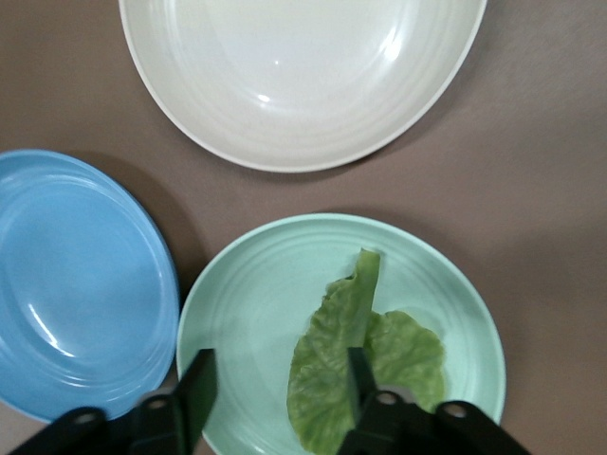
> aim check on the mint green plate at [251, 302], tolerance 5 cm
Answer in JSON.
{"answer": true}
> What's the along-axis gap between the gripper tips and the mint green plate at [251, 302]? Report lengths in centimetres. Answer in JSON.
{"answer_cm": 7.3}
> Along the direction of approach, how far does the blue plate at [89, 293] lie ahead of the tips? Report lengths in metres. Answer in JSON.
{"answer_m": 0.102}
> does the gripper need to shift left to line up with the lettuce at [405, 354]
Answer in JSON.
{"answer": false}
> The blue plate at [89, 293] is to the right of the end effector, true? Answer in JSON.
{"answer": false}
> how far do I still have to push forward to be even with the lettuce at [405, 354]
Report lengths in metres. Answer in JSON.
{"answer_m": 0.041}
